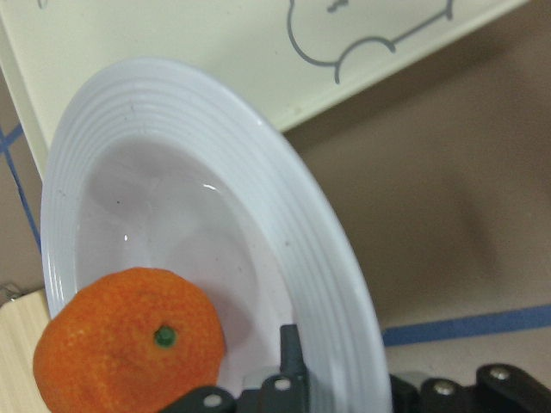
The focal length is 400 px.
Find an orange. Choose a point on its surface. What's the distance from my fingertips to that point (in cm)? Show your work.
Where the fingertips would meet: at (306, 350), depth ~ 16.0 cm
Orange: at (136, 340), depth ~ 15.9 cm
Ahead = object depth - fingertip depth = 15.9 - 16.0 = -0.1 cm
Right of the fingertips ~ -6.8 cm
Down from the fingertips ~ -0.5 cm
Straight-line distance = sqrt(ahead**2 + right**2 + down**2) = sqrt((-0.1)**2 + (-6.8)**2 + (-0.5)**2) = 6.8 cm
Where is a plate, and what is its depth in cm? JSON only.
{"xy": [169, 175], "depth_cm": 18.1}
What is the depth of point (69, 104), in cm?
18.9
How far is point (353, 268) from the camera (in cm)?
11.2
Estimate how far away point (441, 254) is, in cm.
18.9
